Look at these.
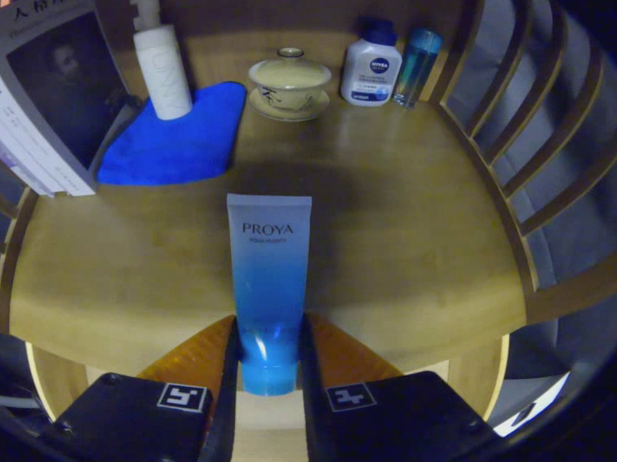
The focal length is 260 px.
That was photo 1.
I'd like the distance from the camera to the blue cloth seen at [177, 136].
About 0.216 meters
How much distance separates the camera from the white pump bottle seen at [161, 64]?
About 0.171 meters
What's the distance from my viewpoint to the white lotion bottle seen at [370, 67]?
About 0.213 meters
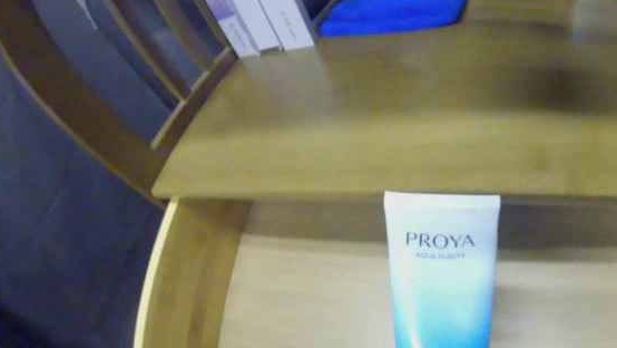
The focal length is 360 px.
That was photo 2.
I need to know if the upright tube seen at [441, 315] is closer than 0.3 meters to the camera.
Yes
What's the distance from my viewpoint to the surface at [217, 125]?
About 0.333 meters
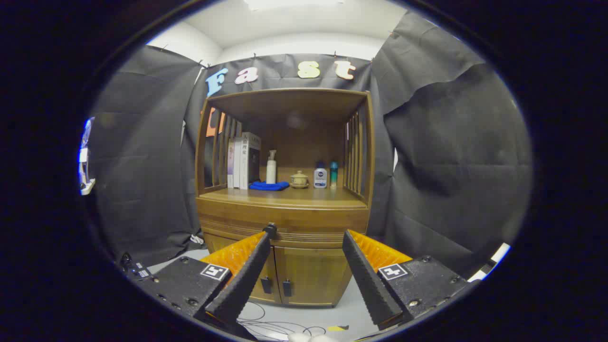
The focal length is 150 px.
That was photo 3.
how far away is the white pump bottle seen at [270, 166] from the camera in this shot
About 0.704 meters
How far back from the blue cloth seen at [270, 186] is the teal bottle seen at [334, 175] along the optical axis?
About 0.102 meters
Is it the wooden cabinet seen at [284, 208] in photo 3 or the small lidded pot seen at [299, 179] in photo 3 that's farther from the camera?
The small lidded pot
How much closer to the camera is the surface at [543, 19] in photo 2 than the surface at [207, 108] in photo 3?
0.171 meters
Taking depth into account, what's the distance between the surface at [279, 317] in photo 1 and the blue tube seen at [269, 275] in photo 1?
About 0.026 meters
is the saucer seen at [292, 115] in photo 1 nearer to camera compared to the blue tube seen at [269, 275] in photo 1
No
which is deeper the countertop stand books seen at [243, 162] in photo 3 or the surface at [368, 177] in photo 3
The countertop stand books seen at [243, 162] in photo 3
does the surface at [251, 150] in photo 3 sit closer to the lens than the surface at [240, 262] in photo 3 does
No
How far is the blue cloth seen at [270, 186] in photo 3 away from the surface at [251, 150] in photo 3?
About 0.203 meters
